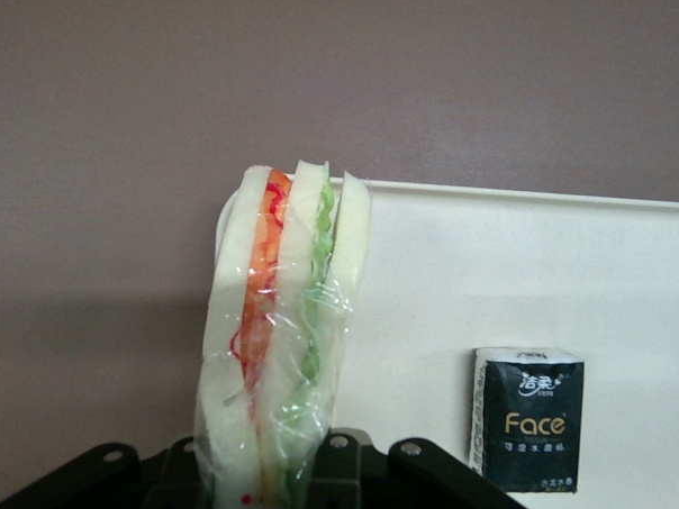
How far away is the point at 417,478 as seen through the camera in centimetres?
9.6

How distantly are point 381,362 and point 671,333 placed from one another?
18.2 centimetres

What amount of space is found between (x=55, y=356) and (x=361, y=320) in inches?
6.97

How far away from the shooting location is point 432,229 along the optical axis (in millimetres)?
257

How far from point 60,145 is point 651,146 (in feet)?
1.141

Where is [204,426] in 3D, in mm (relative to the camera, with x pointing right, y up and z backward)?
(-33, -42, -104)

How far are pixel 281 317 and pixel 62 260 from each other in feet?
0.638

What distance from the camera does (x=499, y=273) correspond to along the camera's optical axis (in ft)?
0.853

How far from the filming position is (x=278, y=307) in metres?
0.116

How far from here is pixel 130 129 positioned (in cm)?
24.8

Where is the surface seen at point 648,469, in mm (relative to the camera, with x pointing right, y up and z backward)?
(192, -134, -267)

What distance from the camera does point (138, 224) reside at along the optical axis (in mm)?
249

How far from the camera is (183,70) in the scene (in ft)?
0.819

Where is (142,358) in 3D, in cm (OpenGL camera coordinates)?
(-11.4, -6.1, -25.0)

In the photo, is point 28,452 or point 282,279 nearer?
point 282,279

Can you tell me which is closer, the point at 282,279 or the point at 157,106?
the point at 282,279

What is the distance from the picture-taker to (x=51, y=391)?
0.248 meters

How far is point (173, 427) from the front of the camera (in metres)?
0.252

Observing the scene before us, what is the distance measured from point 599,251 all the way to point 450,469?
0.220 m

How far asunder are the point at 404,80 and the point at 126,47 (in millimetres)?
159
